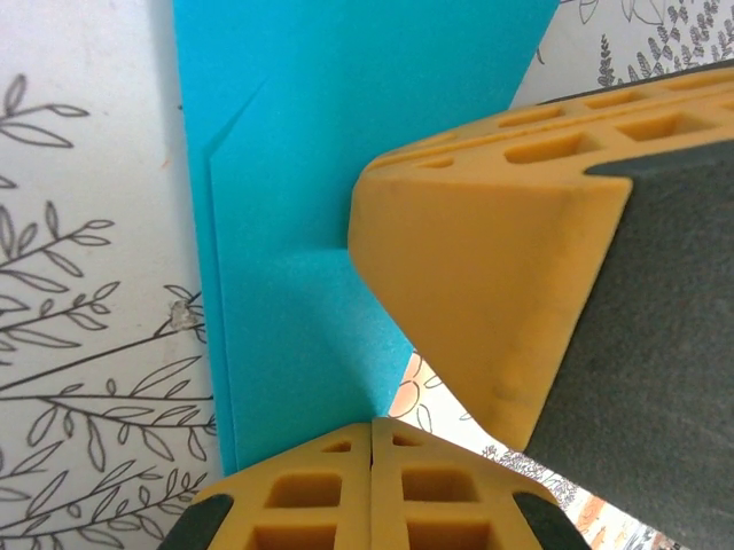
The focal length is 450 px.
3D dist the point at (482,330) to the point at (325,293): 3.0 cm
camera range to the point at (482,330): 5.3 cm
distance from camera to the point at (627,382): 4.7 cm
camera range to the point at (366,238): 6.8 cm
